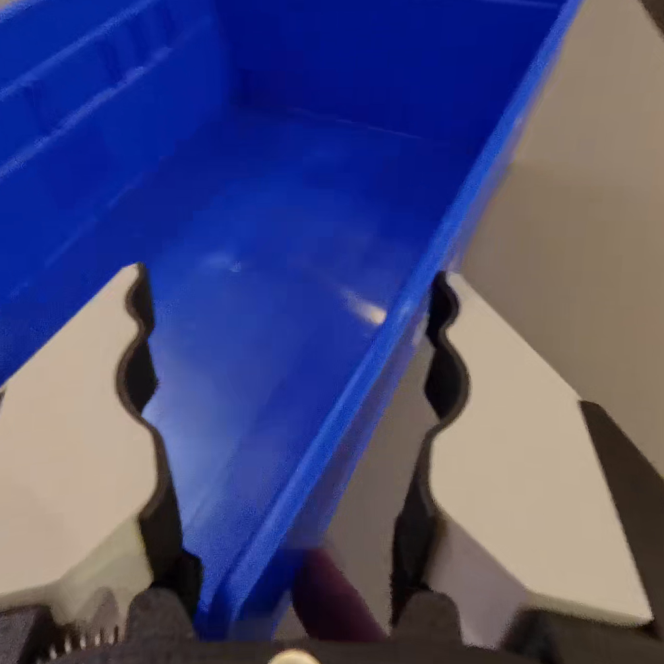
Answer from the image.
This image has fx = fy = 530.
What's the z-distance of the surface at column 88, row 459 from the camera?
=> 0.075 m
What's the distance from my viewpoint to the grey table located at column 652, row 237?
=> 0.265 m
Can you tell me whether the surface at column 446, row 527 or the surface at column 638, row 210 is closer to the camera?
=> the surface at column 446, row 527
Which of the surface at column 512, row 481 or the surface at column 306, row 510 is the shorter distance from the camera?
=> the surface at column 512, row 481
